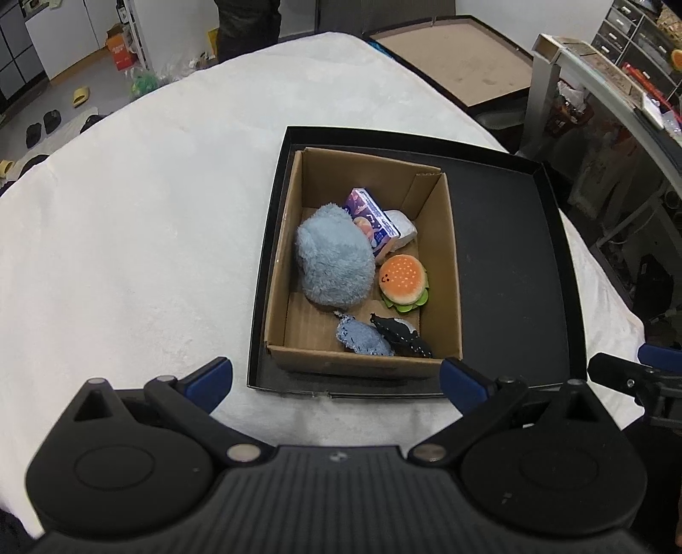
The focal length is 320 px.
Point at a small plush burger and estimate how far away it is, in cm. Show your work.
Pixel: (402, 279)
Endpoints: (394, 255), (412, 310)
Size in pixels = √((412 − 394)² + (310 − 255)²) = 58 px
Actual size ≈ 6.0 cm
Distance = focal length × actual size ÷ size in pixels = 320 × 6.0 ÷ 58 = 33.1 cm
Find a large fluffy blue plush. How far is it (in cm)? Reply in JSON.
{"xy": [333, 257], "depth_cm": 26.9}
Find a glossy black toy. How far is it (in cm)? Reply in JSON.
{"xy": [400, 336], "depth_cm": 26.9}
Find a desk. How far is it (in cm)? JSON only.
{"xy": [128, 255], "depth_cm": 35.2}
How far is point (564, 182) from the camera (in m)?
0.709
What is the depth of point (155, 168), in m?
0.413
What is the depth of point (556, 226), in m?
0.383
